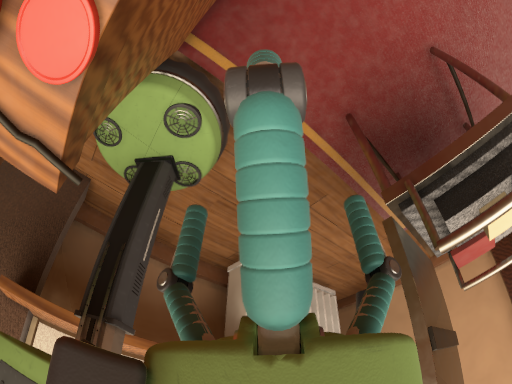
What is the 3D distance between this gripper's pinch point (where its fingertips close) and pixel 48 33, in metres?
0.234

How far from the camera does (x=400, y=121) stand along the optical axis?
1.010 meters

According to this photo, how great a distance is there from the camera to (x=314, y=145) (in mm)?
1134

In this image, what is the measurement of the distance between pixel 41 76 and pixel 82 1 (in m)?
0.091

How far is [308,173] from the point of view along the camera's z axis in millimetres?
1292

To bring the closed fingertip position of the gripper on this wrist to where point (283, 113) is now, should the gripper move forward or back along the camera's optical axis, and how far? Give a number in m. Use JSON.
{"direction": "back", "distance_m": 0.089}

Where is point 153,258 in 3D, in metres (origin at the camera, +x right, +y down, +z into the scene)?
(-0.770, 0.500, 1.734)

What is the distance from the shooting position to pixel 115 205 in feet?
4.949

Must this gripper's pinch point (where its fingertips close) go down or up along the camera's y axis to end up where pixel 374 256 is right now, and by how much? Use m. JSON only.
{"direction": "down", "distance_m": 0.043}

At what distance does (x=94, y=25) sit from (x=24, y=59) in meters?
0.098

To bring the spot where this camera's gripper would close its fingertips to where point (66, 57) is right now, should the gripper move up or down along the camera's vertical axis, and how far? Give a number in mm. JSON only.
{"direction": "up", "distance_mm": 110}

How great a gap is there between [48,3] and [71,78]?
3.08 inches

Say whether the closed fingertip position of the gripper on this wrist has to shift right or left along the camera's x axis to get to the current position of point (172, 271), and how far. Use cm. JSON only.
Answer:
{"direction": "left", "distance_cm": 5.2}

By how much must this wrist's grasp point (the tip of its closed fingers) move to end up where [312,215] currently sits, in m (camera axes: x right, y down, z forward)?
(0.344, 0.158, 1.406)

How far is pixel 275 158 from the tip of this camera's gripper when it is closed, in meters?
0.090

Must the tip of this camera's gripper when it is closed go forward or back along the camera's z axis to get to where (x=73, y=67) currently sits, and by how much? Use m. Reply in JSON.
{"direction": "forward", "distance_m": 0.033}

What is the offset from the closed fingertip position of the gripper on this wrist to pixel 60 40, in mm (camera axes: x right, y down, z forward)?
(-181, -122, 12)

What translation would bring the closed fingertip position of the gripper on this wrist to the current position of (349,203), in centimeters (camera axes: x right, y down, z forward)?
(4.6, 1.8, 1.0)

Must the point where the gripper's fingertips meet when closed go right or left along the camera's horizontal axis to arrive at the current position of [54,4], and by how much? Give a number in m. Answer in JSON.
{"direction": "left", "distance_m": 0.179}

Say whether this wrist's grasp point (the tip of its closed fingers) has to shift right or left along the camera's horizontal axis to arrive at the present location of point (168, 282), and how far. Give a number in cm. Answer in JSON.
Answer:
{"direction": "left", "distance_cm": 5.3}
